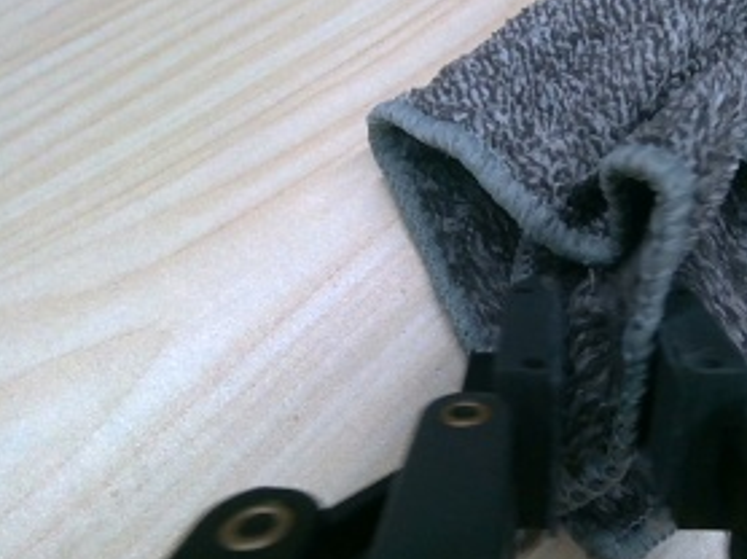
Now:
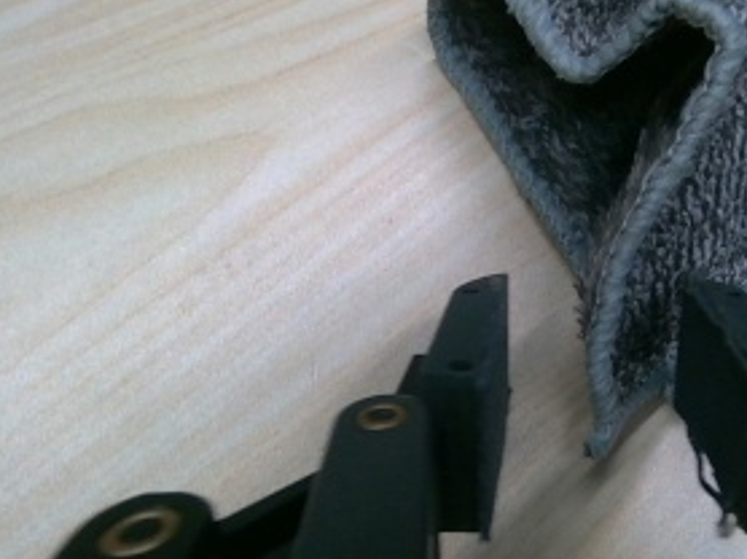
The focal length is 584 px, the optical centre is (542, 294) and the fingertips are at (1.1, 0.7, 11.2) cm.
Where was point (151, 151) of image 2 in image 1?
[38, 361]
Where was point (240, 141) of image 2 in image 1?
[133, 338]
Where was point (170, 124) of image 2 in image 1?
[58, 328]
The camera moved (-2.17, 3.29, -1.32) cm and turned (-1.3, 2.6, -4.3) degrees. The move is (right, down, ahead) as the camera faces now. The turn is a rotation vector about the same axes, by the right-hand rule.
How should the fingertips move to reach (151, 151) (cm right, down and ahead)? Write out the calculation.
Same point in image 1: (38, 361)
Lens distortion: small
With the camera's turn undone = (38, 361) rotated by (1.3, -2.6, 4.3) degrees = (-13, 310)
Shift in x = -13 − 151 = -164 px
Pixels from centre = -13 − 542 = -555 px
Depth = (focal length × move right − pixels from centre × move ahead) ÷ shift = (584 × (-2.17) − (-555) × (-1.32)) ÷ (-164) = (-1267.28 − 732.6) ÷ (-164) = -1999.88 ÷ (-164) = 12.2 cm
Right of the camera = (x − centre x) × depth ÷ focal length = (151 − 542) × 12.2 ÷ 584 = -8.2 cm
Down from the camera = (y − centre y) × depth ÷ focal length = (151 − 294) × 12.2 ÷ 584 = -3.0 cm
From the fingertips = (right, down, depth) − fingertips = (-8.2, -3.0, 12.2) − (1.1, 0.7, 11.2) = (-9.3, -3.7, 1.0) cm
Between the fingers? no
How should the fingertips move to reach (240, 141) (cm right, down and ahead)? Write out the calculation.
Same point in image 1: (133, 338)
Lens distortion: small
With the camera's turn undone = (133, 338) rotated by (1.3, -2.6, 4.3) degrees = (91, 293)
Shift in y = 293 − 141 = 152 px
Pixels from centre = 293 − 294 = -1 px
Depth = (focal length × move down − pixels from centre × move ahead) ÷ shift = (584 × 3.29 − (-1) × (-1.32)) ÷ 152 = (1921.36 − 1.32) ÷ 152 = 1920.04 ÷ 152 = 12.6 cm
Right of the camera = (x − centre x) × depth ÷ focal length = (240 − 542) × 12.6 ÷ 584 = -6.5 cm
Down from the camera = (y − centre y) × depth ÷ focal length = (141 − 294) × 12.6 ÷ 584 = -3.3 cm
From the fingertips = (right, down, depth) − fingertips = (-6.5, -3.3, 12.6) − (1.1, 0.7, 11.2) = (-7.6, -4.0, 1.4) cm
Between the fingers? no
